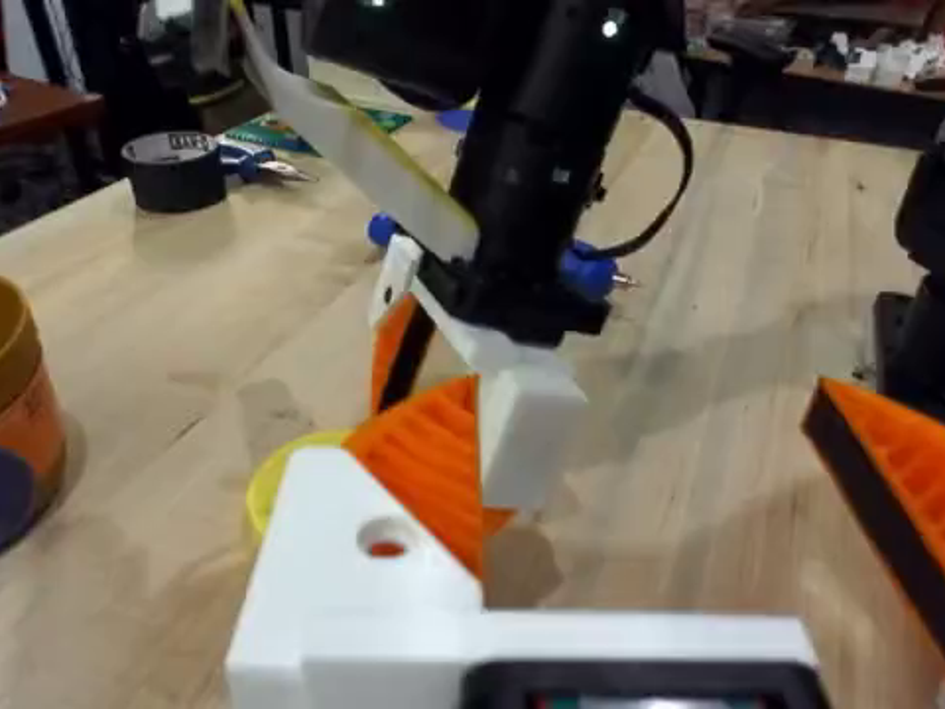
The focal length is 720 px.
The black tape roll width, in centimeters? 7.8 cm
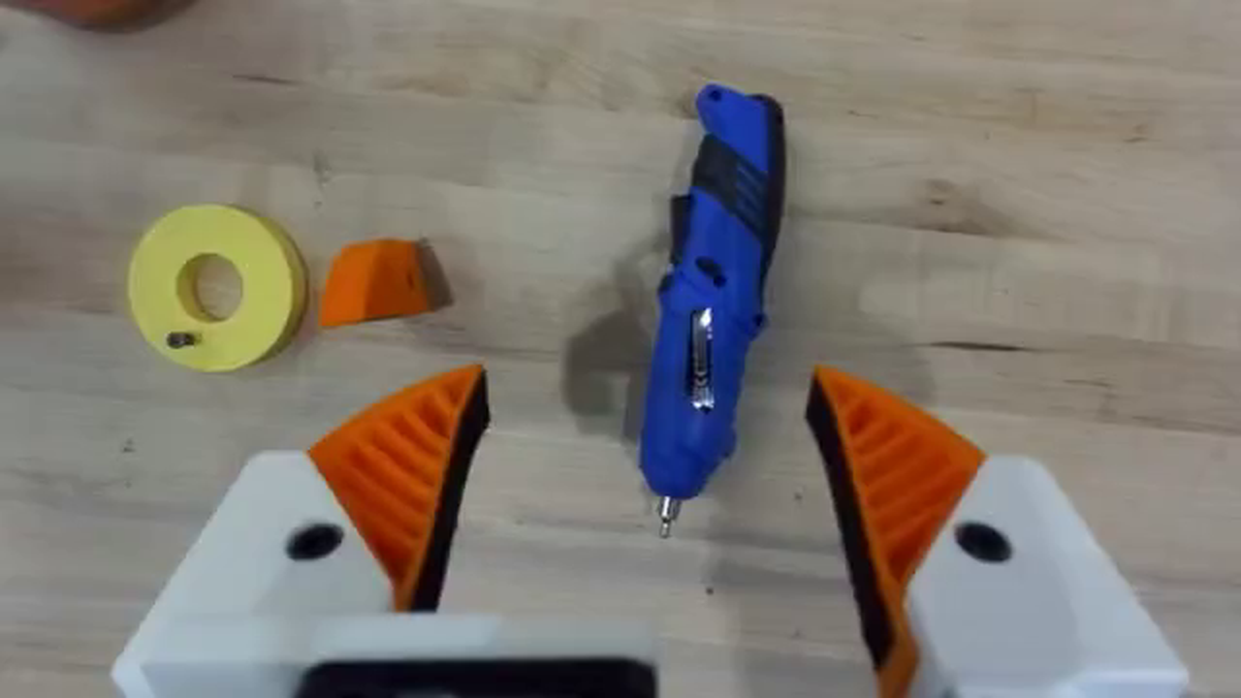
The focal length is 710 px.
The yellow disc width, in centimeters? 9.4 cm
